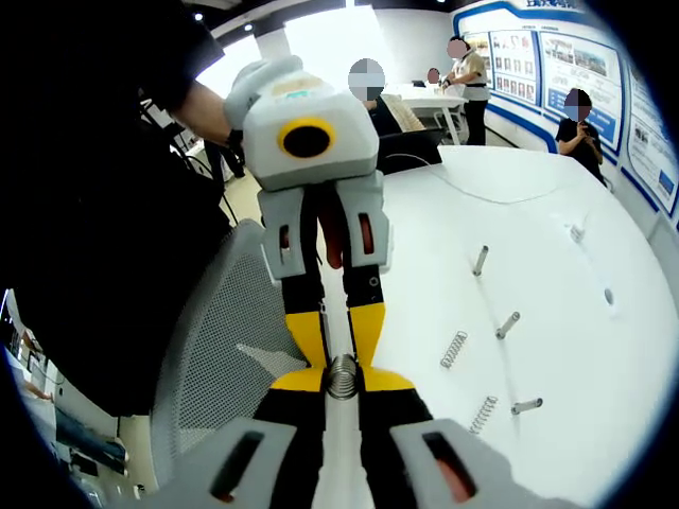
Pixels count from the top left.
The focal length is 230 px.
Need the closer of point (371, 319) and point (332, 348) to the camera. Point (371, 319)
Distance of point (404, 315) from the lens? 310 millimetres
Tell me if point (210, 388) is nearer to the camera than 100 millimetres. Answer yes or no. No
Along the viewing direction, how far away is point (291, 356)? 320 millimetres
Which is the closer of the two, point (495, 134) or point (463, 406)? Point (463, 406)
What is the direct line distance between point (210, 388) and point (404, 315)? 280 millimetres
